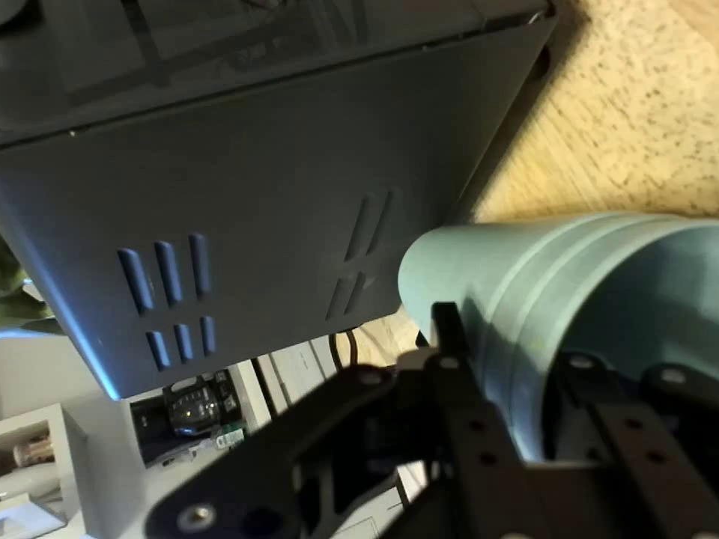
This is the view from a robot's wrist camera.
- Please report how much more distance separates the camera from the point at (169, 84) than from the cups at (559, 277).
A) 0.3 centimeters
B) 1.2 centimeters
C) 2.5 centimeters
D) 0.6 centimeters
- C
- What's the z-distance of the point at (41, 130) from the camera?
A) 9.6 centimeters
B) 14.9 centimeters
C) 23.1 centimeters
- B
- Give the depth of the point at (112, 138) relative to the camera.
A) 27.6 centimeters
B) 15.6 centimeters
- B
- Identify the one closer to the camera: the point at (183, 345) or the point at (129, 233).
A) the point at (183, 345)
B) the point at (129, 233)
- B
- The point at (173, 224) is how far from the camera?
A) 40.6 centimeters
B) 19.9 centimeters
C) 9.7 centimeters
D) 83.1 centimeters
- B
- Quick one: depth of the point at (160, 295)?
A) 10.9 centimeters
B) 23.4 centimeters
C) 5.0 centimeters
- B
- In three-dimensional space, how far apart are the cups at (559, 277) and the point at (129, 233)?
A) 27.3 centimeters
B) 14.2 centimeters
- B
